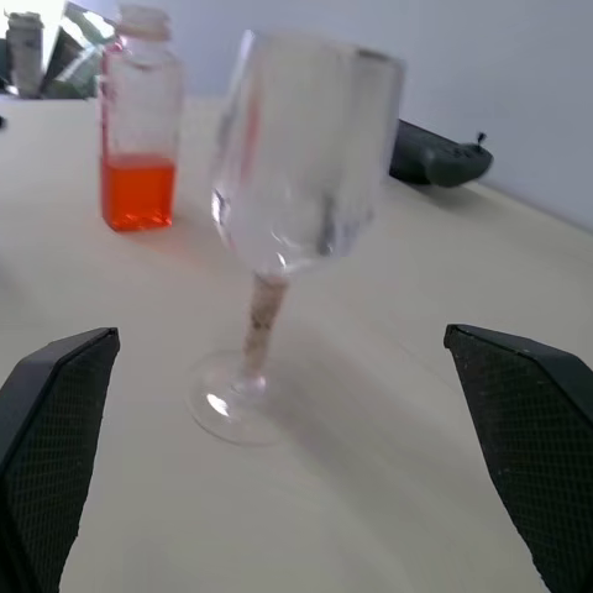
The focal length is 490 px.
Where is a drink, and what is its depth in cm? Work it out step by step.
Pixel: (137, 179)
Edges: (103, 192), (172, 192)
Span in the image = 172 − 103 = 69 px
Physical span ≈ 5.4 cm
Distance from the camera = focal length × physical span ÷ span in the image = 490 × 5.4 ÷ 69 = 38.3 cm
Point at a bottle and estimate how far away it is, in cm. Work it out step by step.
Pixel: (140, 87)
Edges: (101, 117), (179, 117)
Span in the image = 179 − 101 = 78 px
Physical span ≈ 5.6 cm
Distance from the camera = focal length × physical span ÷ span in the image = 490 × 5.6 ÷ 78 = 35.2 cm
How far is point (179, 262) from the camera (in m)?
0.370
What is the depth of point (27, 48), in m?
0.963
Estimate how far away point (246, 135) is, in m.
0.169
